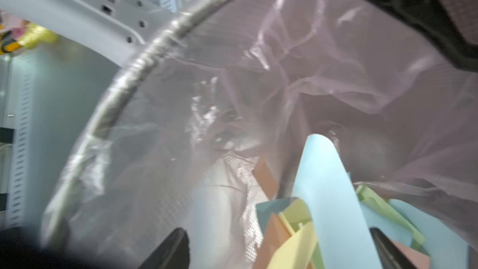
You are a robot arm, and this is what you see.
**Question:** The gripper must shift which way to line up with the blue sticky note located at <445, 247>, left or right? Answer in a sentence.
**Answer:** Horizontally, the blue sticky note located at <445, 247> is offset from the gripper to the right.

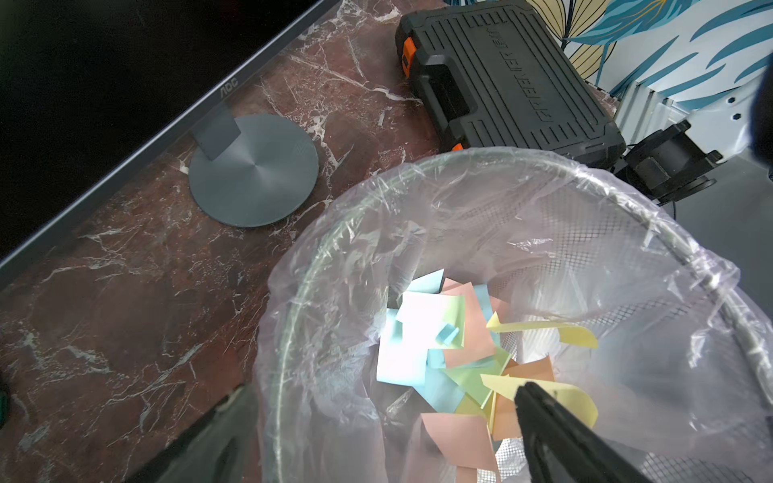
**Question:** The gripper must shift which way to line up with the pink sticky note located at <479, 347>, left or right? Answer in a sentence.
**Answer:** Horizontally, the pink sticky note located at <479, 347> is offset from the gripper to the right.

